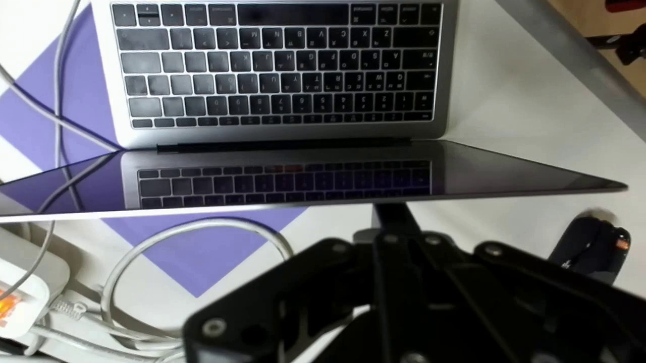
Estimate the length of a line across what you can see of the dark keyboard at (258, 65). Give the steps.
True size ≈ 27.4 cm
Edge pixels: (121, 65), (436, 65)
Apparent size = 436 − 121 = 315 px
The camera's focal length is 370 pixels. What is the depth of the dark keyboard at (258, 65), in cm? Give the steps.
Depth = focal length × true size ÷ apparent size = 370 × 27.4 ÷ 315 = 32.2 cm
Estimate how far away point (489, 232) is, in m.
0.412
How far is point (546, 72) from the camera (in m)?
0.360
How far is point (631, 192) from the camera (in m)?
0.412
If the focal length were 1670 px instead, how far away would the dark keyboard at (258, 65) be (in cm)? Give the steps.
Depth = focal length × true size ÷ apparent size = 1670 × 27.4 ÷ 315 = 145.3 cm
